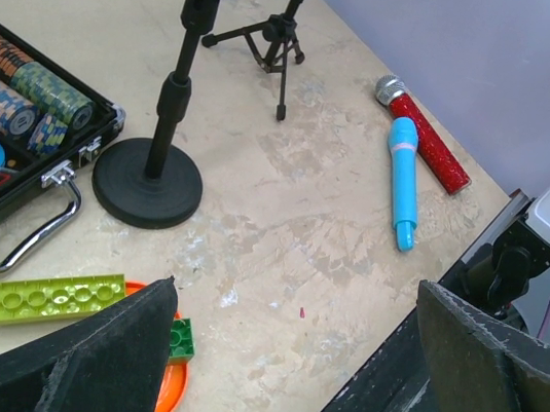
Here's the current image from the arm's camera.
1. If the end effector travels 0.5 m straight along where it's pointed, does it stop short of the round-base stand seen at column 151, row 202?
No.
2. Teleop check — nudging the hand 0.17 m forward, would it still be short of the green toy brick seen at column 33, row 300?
No.
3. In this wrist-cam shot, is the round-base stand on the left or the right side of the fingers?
Left.
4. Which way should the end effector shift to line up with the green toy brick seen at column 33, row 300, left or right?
Left.
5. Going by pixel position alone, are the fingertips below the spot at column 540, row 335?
No.
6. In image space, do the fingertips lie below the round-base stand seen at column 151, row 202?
Yes.
